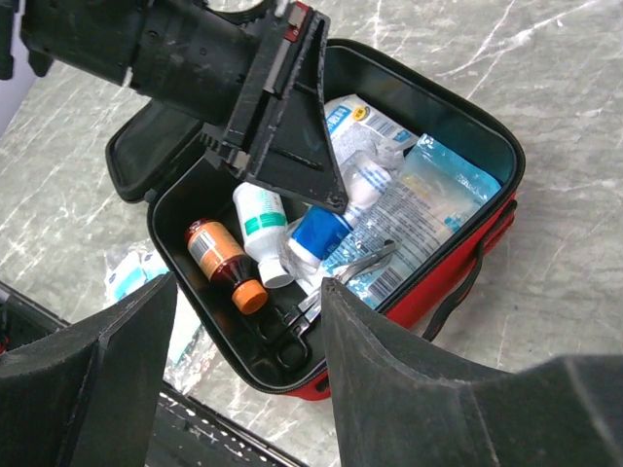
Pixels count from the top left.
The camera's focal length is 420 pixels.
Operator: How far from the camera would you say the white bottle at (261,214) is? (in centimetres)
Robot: approx. 38.3 cm
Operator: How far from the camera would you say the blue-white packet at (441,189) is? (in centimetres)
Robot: approx. 35.4 cm
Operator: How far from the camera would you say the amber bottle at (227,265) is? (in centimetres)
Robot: approx. 38.2 cm
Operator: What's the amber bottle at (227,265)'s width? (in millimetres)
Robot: approx. 41 mm
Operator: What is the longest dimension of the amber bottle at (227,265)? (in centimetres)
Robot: approx. 10.4 cm
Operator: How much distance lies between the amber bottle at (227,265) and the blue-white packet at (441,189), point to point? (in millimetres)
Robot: approx. 196 mm
